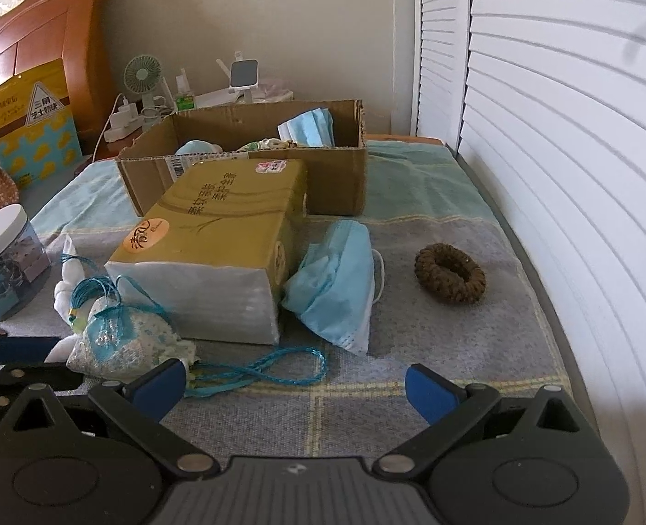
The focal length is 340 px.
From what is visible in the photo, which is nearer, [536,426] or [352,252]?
[536,426]

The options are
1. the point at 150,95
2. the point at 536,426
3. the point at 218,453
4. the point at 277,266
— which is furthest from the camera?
the point at 150,95

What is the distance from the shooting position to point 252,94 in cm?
73.6

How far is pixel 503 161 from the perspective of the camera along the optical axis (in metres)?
0.303

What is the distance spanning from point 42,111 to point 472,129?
941 millimetres

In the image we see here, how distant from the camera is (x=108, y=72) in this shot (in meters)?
0.729

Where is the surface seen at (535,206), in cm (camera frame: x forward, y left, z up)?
(24.6, -18.0, 5.0)

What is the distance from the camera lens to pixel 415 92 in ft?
2.655

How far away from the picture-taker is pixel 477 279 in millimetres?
196

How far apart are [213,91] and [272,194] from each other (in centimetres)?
81.8

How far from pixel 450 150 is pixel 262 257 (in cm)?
39.5

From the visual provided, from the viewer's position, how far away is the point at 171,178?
271 mm

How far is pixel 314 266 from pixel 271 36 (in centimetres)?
87.9

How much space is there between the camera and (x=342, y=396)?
0.161 meters

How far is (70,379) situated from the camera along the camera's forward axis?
0.144 m

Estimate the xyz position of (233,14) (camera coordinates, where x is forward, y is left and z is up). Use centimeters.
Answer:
(73.7, 22.9, 69.1)

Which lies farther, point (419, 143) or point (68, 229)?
point (419, 143)

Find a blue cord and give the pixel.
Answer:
(263, 370)
